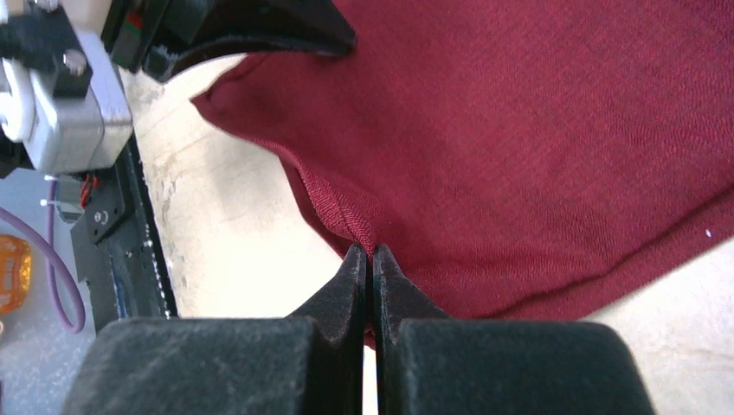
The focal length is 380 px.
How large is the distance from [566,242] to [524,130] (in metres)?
0.06

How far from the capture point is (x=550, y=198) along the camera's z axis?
0.572 ft

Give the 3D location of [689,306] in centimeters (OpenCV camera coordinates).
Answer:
(12.5, 3.7, 14.8)

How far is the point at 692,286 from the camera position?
0.485ft

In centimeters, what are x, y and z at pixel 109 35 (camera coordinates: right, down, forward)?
(-11.0, -7.4, 15.4)

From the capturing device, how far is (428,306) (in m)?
0.09

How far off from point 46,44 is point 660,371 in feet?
0.80

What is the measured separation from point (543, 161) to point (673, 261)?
6.7 cm

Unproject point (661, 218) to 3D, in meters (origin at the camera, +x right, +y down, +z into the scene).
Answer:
(0.118, 0.002, 0.153)

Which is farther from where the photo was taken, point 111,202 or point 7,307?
point 7,307

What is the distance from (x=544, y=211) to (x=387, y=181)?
3.46 inches

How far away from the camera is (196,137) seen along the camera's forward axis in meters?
0.33

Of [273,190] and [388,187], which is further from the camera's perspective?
[273,190]

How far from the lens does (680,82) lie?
15.3 cm

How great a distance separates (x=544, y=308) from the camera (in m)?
0.17

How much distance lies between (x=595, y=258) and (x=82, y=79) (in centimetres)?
20.1

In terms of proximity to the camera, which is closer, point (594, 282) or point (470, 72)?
point (594, 282)

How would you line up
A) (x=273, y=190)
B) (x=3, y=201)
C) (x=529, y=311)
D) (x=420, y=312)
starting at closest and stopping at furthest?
(x=420, y=312) < (x=529, y=311) < (x=273, y=190) < (x=3, y=201)

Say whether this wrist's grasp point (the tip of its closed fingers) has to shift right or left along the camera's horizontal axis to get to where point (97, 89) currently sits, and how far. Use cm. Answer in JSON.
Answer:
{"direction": "left", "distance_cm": 8.6}

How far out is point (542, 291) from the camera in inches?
6.80

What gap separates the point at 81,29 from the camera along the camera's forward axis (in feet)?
0.39

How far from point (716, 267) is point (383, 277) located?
0.14 metres

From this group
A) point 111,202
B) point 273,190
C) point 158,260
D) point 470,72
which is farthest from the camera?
point 111,202

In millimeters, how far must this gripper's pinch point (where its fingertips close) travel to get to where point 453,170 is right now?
78

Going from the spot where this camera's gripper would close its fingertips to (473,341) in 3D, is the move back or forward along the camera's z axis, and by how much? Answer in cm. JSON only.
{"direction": "back", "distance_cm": 11.7}

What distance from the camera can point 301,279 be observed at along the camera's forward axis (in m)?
0.25

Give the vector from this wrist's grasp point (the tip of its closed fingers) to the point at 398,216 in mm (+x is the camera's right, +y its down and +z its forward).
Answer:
(15, -14, 63)
